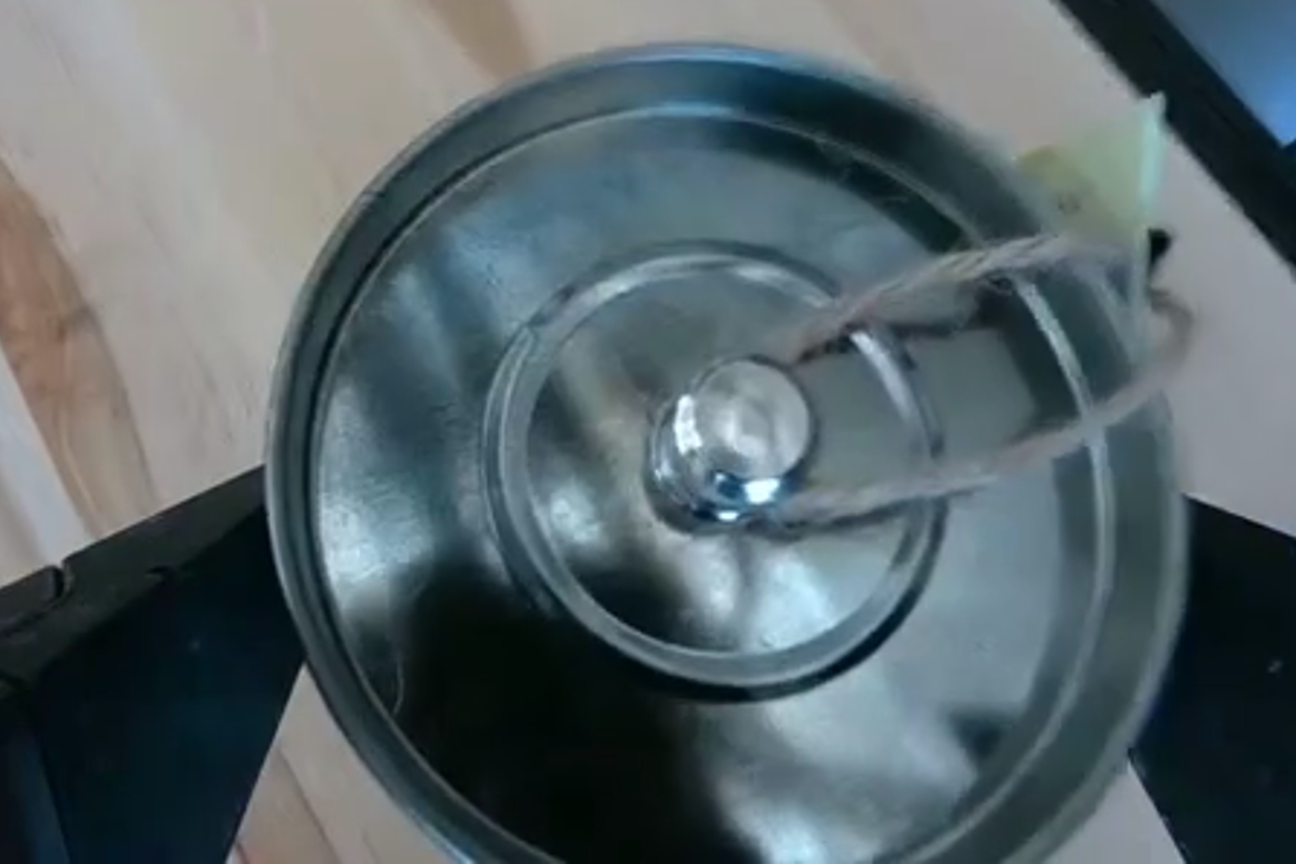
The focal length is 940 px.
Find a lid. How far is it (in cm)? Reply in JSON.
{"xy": [636, 679], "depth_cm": 8.9}
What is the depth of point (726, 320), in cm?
9.9
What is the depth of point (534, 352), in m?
0.097
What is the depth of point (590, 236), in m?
0.100
